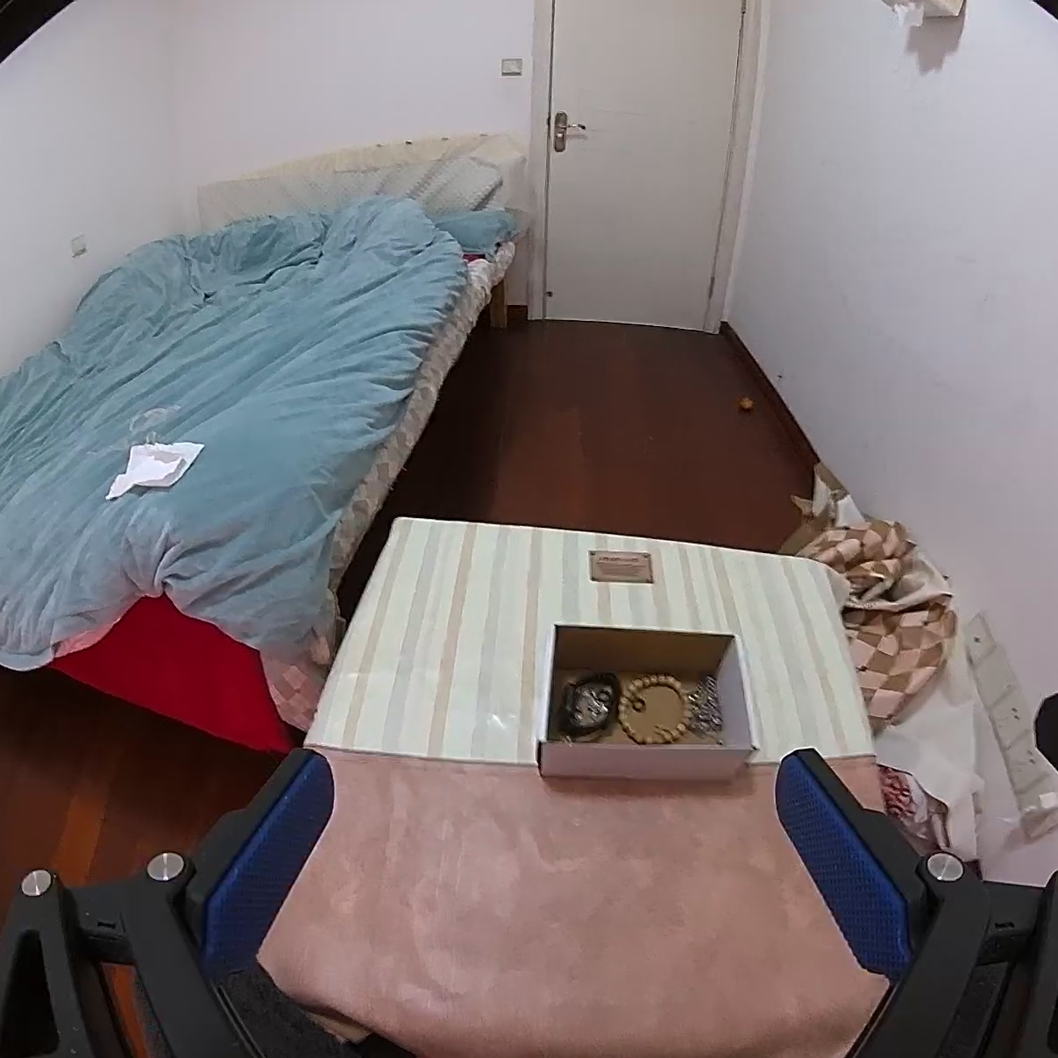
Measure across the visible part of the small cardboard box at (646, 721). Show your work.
True size ≈ 13.7 cm
Opposite edges: (645, 779), (650, 630)
Apparent size = sqrt((650 - 645)^2 + (779 - 630)^2) = 149 px
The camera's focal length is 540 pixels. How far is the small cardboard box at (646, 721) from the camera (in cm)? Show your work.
Depth = focal length * true size / apparent size = 540 * 13.7 / 149 = 49.7 cm
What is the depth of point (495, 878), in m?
0.40
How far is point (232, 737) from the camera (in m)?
0.72
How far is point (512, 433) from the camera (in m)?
1.64
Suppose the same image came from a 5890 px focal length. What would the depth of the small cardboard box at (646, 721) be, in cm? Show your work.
Depth = focal length * true size / apparent size = 5890 * 13.7 / 149 = 541.6 cm
